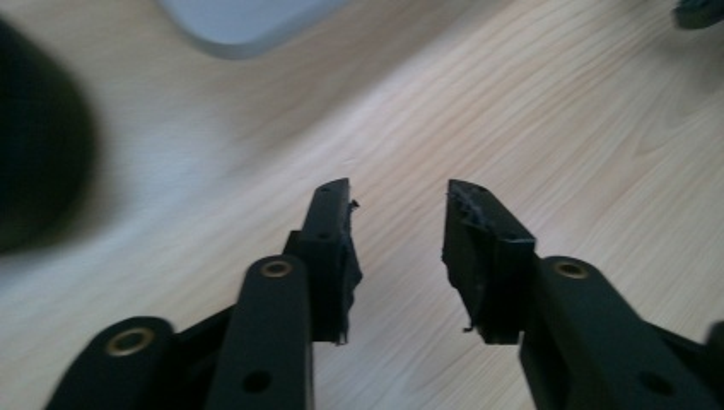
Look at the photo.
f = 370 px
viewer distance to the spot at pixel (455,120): 18.1 centimeters.
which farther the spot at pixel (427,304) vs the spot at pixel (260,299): The spot at pixel (427,304).
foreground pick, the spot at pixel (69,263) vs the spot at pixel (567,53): The spot at pixel (69,263).
